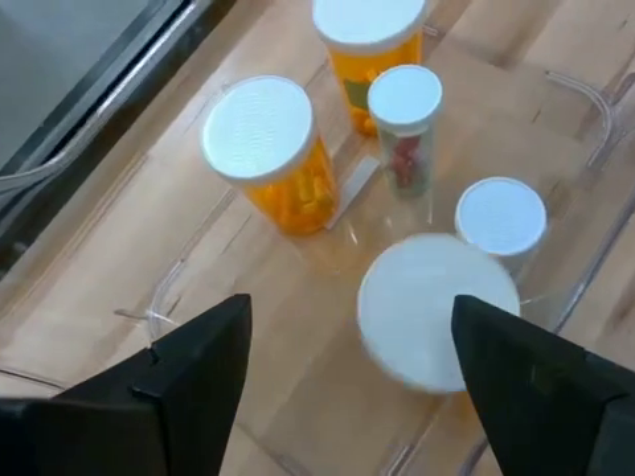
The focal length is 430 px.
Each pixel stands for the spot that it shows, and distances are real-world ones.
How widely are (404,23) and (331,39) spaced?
0.093 feet

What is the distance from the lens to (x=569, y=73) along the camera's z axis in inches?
8.37

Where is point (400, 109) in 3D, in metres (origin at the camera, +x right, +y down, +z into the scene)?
(0.030, -0.046, 0.154)

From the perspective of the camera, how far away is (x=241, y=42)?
0.271 meters

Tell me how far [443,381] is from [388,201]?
0.108 metres

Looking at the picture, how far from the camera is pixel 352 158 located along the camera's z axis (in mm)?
227

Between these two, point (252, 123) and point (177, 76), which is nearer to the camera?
point (252, 123)

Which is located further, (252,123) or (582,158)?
(582,158)

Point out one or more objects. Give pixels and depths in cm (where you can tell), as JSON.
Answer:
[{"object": "blurred white-capped bottle", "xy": [437, 311], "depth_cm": 13.1}, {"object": "small white-capped bottle", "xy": [503, 214], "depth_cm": 13.6}, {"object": "slim clear bottle", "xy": [405, 126]}]

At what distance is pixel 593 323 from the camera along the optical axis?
0.172 metres

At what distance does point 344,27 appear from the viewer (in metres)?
0.167

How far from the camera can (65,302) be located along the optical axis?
0.796 feet

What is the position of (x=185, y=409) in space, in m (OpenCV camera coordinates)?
(-0.020, 0.027, 0.066)

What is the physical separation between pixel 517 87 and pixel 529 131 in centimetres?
2.6

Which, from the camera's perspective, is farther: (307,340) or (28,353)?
(28,353)

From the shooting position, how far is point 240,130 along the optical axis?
161mm

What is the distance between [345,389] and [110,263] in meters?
0.150

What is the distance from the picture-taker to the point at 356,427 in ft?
0.620
